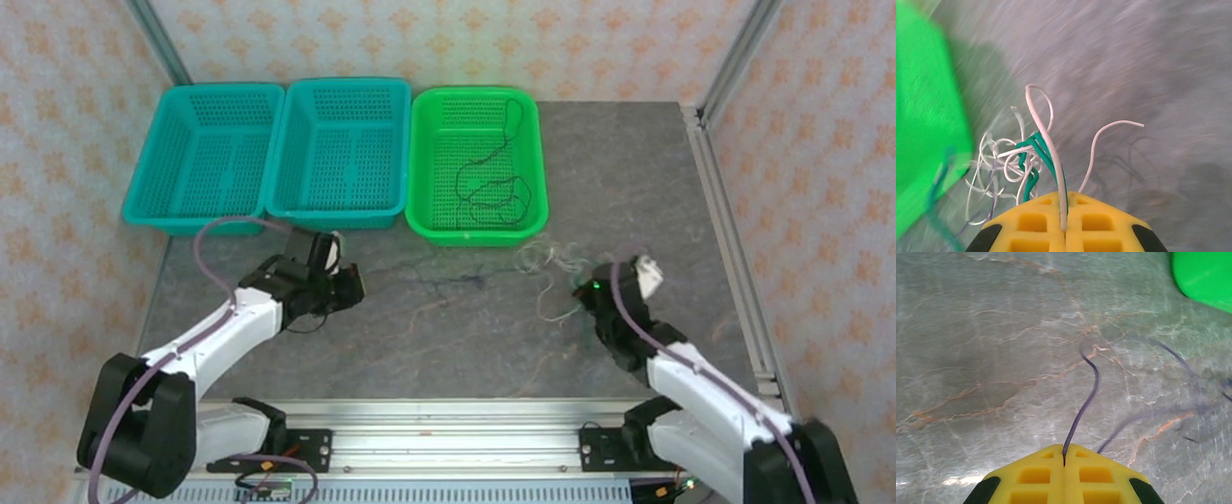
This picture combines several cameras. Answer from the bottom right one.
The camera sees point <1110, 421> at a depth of 17.0 centimeters.
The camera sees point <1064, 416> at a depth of 15.2 centimeters.
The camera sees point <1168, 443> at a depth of 20.0 centimeters.
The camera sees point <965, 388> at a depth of 12.5 centimeters.
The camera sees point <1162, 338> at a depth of 18.9 centimeters.
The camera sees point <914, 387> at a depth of 11.4 centimeters.
